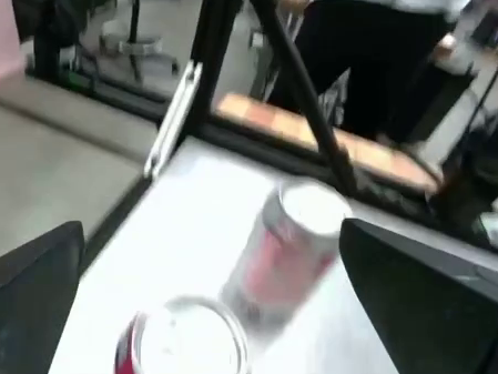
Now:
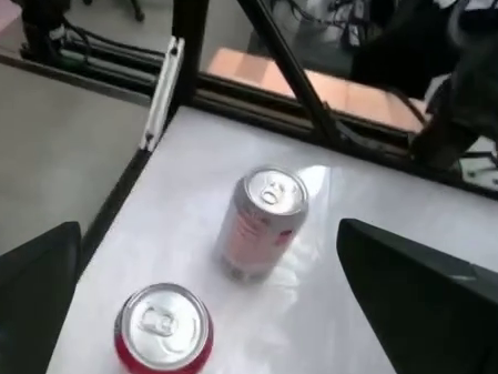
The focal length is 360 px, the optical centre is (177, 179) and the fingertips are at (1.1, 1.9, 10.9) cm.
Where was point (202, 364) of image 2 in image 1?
out of view
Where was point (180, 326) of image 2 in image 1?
[212, 345]
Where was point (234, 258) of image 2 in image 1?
[254, 293]
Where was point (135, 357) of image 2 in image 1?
out of view
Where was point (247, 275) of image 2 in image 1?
[266, 317]
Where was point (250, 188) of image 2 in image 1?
[284, 201]
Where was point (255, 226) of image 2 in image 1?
[291, 247]
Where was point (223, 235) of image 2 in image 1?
[241, 268]
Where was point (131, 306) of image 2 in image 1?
[145, 320]
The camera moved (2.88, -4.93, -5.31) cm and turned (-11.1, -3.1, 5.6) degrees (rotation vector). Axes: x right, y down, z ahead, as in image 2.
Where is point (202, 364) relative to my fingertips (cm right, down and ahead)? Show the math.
In image 1: out of view, so can't triangulate
Depth by eye: about 22.5 cm
Right of the camera = (x - centre x) * depth / focal length = (202 - 177) * 22.5 / 360 = 1.6 cm
Down from the camera = (y - centre y) * depth / focal length = (364 - 179) * 22.5 / 360 = 11.6 cm
Offset = (right, down, depth) - fingertips = (1.6, 11.6, 22.5) - (1.1, 1.9, 10.9) = (0.5, 9.7, 11.6) cm
Between the fingers? no
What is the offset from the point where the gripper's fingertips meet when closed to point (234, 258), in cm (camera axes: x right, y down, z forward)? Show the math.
In image 1: (254, 293)
Lens distortion: small
Corrected for the turn = (254, 293) rotated by (11.1, 3.1, -5.6) degrees = (278, 212)
Parallax in y = 212 - 258 = -46 px
Pixels from centre = 212 - 179 = 33 px
Depth = (focal length * move down - pixels from centre * move ahead) / parallax = (360 * (-4.93) - 33 * (-5.31)) / (-46) = (-1774.8 - (-175.23)) / (-46) = -1599.57 / (-46) = 34.8 cm
Right of the camera = (x - centre x) * depth / focal length = (234 - 177) * 34.8 / 360 = 5.5 cm
Down from the camera = (y - centre y) * depth / focal length = (258 - 179) * 34.8 / 360 = 7.6 cm
Offset = (right, down, depth) - fingertips = (5.5, 7.6, 34.8) - (1.1, 1.9, 10.9) = (4.4, 5.7, 23.9) cm
Between the fingers? no
